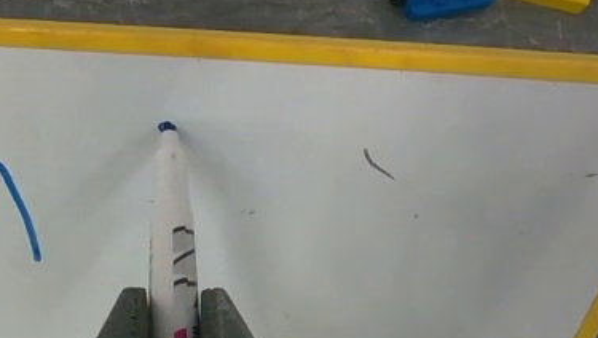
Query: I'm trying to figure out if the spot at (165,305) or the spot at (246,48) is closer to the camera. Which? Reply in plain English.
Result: Looks like the spot at (165,305).
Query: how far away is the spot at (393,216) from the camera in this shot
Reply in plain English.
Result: It's roughly 7.9 inches from the lens.
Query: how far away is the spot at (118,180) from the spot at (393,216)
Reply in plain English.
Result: Just about 3.1 inches.
